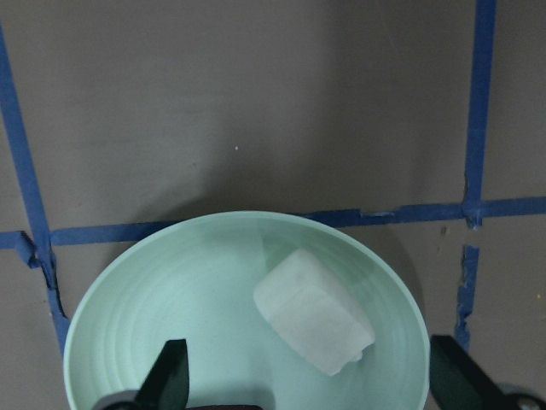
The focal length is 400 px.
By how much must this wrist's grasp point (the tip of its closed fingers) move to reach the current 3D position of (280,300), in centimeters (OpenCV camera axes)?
(-1.0, -1.4, 2.2)

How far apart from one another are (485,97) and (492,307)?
12.3 cm

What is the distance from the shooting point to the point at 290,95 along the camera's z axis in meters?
0.201

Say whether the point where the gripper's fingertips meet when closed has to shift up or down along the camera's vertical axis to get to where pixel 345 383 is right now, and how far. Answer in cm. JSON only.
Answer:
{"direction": "down", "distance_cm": 5.1}

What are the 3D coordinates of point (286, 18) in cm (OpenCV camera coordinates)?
(0.5, -9.1, 19.1)

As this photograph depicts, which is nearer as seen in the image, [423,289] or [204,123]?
[204,123]

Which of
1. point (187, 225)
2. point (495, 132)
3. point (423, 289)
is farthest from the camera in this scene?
point (423, 289)

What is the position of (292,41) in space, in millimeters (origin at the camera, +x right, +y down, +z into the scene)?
(8, -81, 194)

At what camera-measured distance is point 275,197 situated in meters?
0.216

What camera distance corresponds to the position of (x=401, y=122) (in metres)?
0.206

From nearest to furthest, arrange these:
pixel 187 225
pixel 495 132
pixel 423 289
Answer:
1. pixel 187 225
2. pixel 495 132
3. pixel 423 289

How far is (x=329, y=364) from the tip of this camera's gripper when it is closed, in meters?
0.041

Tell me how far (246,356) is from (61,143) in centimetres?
15.9

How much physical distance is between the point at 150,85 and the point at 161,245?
0.080 metres

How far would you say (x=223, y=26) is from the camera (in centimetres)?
19.2

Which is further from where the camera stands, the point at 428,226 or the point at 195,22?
the point at 428,226

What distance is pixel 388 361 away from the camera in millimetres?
231

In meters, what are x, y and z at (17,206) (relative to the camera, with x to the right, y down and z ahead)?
(-0.140, 0.000, 0.214)

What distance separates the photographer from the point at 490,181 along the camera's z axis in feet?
0.707

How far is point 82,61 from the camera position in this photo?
0.640ft

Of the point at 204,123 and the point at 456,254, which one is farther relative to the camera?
the point at 456,254

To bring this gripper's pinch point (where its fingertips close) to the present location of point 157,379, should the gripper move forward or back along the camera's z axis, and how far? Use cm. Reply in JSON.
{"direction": "back", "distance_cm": 4.3}

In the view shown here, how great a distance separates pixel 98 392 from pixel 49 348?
0.140ft

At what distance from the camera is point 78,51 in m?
0.194

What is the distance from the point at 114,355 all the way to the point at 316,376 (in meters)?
0.121

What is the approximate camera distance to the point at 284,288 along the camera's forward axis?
182 mm

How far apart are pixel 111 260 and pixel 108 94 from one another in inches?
3.61
